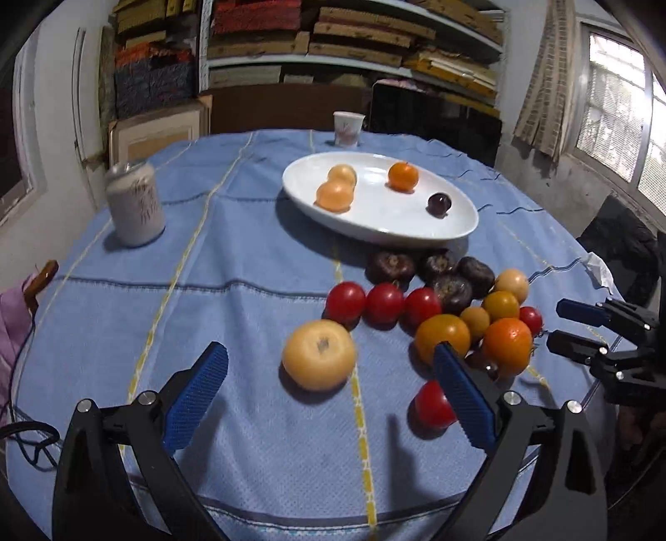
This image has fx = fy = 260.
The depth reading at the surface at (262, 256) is 23.5 cm.
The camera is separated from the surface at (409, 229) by 28.5 cm.
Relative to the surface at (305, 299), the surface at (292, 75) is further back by 89.1 cm.
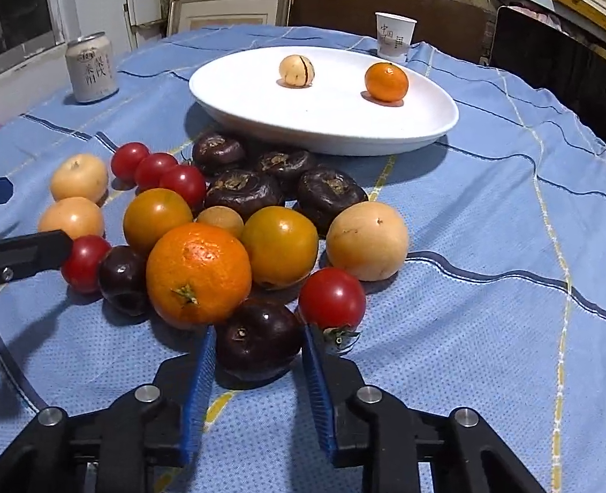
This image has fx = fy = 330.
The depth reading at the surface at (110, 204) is 19.8 cm.
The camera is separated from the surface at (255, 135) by 22.2 cm.
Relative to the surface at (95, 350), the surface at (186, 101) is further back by 19.9 cm.
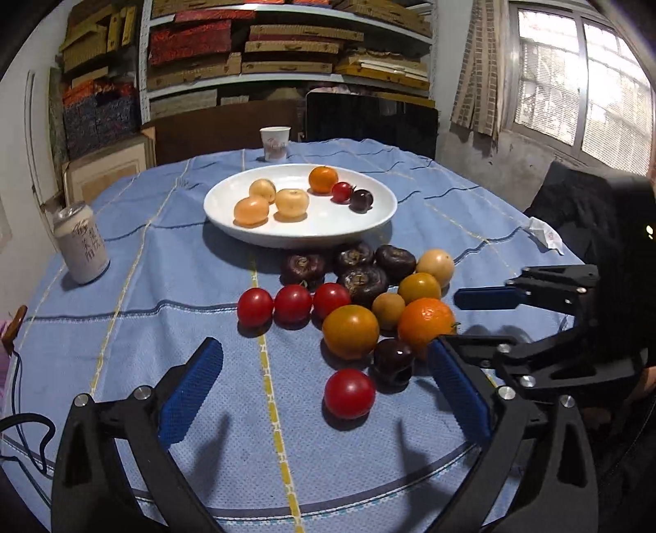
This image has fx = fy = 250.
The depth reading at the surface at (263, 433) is 12.6 cm.
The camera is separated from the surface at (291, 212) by 30.2 cm.
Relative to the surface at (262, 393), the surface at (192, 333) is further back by 2.9 cm.
